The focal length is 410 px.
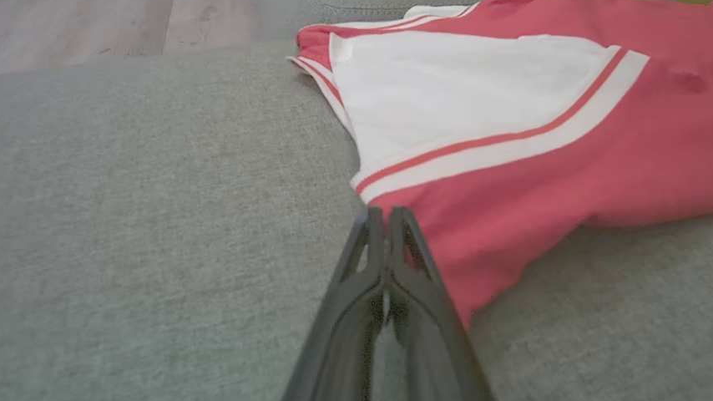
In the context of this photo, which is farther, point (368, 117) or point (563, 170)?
point (368, 117)

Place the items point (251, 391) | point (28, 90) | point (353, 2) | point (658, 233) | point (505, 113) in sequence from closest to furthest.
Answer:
point (251, 391)
point (658, 233)
point (505, 113)
point (28, 90)
point (353, 2)

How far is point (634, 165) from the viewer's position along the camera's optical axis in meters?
0.133

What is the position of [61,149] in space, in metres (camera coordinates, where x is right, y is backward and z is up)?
(-0.118, -0.168, 0.021)

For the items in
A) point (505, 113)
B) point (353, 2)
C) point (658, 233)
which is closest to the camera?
point (658, 233)

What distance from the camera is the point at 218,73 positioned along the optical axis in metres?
0.220

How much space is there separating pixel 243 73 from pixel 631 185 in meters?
0.187

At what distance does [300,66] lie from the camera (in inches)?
8.42

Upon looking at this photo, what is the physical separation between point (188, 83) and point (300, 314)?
6.00 inches

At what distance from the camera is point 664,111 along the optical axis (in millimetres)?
155

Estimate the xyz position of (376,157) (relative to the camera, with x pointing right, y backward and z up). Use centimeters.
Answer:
(0.7, -13.8, 1.5)

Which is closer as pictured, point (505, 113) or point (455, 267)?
point (455, 267)

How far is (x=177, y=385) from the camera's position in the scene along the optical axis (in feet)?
0.320

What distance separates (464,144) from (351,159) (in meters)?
0.044

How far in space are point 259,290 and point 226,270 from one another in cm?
1.3

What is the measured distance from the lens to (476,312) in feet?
0.361

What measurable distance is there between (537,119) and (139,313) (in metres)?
0.146

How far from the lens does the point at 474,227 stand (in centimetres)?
11.6

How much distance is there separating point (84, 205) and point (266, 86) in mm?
97

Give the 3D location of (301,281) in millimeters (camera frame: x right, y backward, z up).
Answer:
(-15, -117, -23)

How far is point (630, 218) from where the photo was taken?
0.399ft

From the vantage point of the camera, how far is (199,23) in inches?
47.54
